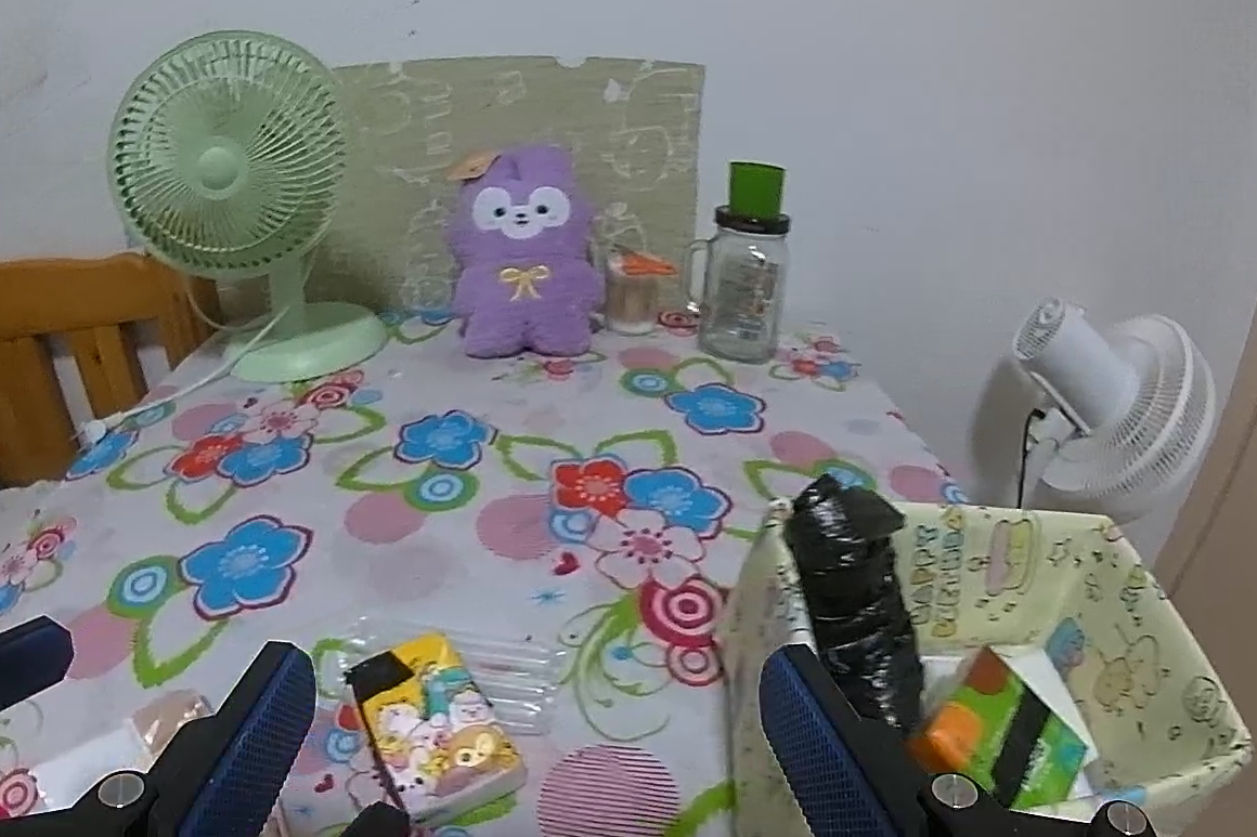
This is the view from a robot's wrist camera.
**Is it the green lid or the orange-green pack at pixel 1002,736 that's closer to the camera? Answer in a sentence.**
Between the orange-green pack at pixel 1002,736 and the green lid, the nearer to the camera turns out to be the orange-green pack.

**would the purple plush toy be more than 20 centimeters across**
No.

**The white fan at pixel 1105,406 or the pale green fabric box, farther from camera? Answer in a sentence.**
Between the white fan at pixel 1105,406 and the pale green fabric box, the more distant from the lens is the white fan.

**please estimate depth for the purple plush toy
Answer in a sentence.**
By my estimate, the purple plush toy is 58.6 centimeters from the camera.

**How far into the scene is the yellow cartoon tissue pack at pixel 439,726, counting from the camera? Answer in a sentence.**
In this image, the depth of the yellow cartoon tissue pack at pixel 439,726 is roughly 25.1 centimeters.

